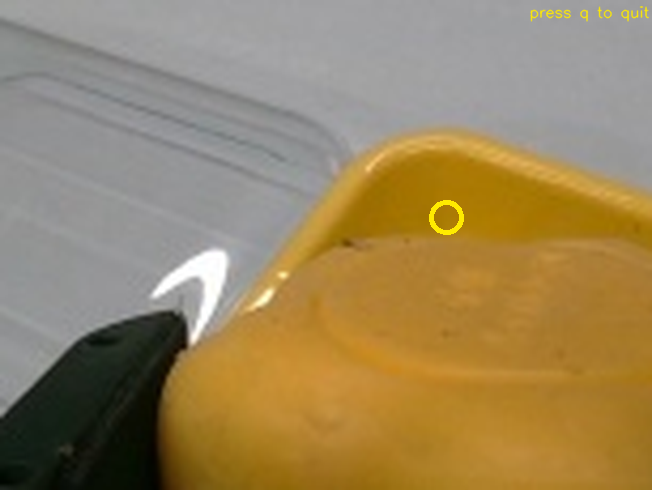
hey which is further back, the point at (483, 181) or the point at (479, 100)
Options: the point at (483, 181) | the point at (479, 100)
the point at (479, 100)
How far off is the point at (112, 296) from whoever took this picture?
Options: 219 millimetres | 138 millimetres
219 millimetres
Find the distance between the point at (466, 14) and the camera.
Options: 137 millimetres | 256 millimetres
256 millimetres
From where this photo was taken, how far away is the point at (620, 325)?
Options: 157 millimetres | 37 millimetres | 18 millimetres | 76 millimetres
76 millimetres
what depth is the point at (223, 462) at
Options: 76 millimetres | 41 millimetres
76 millimetres
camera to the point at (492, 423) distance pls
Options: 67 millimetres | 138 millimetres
67 millimetres
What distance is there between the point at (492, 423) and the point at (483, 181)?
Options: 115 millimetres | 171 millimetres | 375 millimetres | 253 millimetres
115 millimetres
